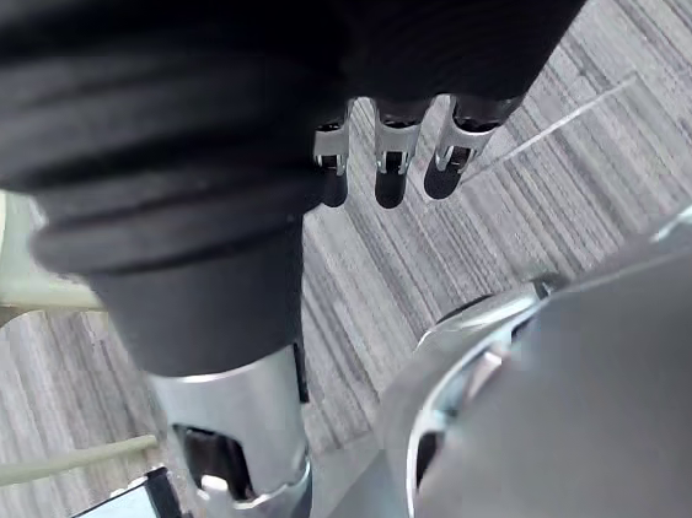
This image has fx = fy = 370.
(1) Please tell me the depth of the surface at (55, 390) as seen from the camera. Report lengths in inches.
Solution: 32.8
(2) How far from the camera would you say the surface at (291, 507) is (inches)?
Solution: 3.0
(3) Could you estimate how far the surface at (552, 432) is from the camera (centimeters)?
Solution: 10.9
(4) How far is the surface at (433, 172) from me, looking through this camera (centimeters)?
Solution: 17.9
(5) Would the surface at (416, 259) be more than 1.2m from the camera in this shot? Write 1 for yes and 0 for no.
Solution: 0
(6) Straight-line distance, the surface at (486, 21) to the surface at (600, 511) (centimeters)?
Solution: 10.6
